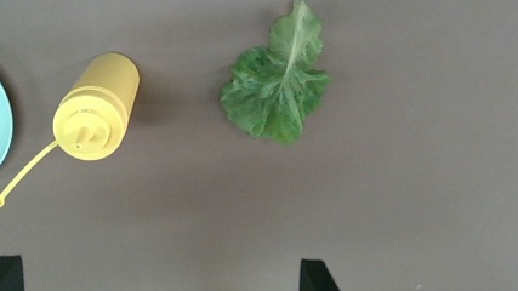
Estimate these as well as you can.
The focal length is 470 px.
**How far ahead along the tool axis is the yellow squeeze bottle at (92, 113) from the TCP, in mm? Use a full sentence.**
Moving straight along its axis, the tool tip reaches the level of the yellow squeeze bottle at (92, 113) after 241 mm.

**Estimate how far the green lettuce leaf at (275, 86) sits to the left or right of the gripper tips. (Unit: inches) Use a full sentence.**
The left/right gap between the gripper fingers and the green lettuce leaf at (275, 86) measures 4.2 in right.

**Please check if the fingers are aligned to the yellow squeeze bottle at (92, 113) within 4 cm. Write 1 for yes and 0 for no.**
0

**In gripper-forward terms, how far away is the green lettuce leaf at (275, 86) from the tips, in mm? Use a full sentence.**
Along where the gripper points, the separation between its tips and the green lettuce leaf at (275, 86) is 393 mm.

